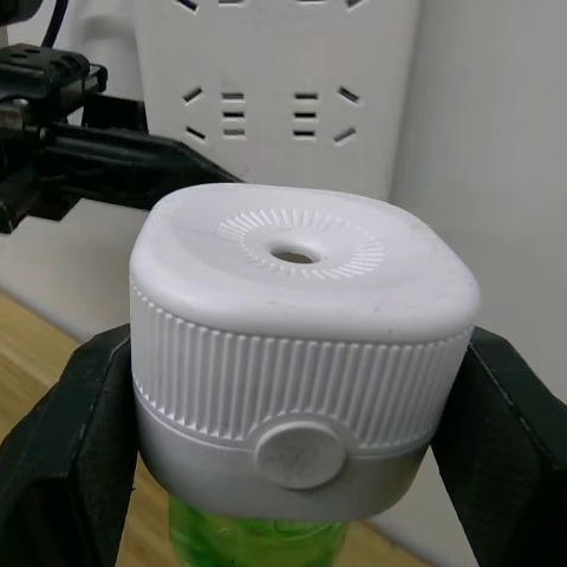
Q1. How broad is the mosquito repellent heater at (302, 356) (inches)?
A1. 2.0 inches.

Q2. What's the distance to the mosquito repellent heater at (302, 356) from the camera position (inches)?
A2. 2.4 inches.

